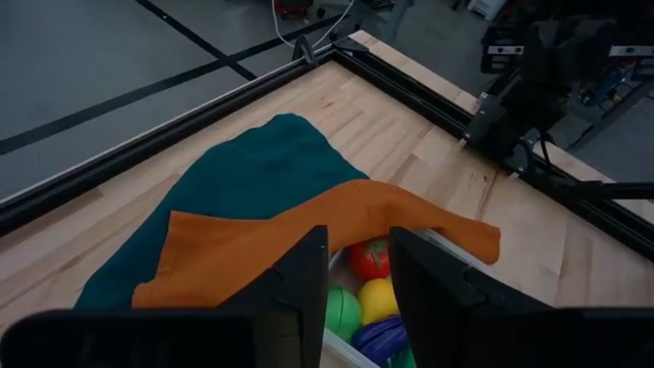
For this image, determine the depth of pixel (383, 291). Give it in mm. 336 mm
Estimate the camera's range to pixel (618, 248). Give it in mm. 553 mm
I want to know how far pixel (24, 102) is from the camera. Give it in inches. 56.5 in
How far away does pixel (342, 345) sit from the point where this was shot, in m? 0.270 m
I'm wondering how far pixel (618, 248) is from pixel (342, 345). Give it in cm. 55.6 cm
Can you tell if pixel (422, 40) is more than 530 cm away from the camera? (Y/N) N
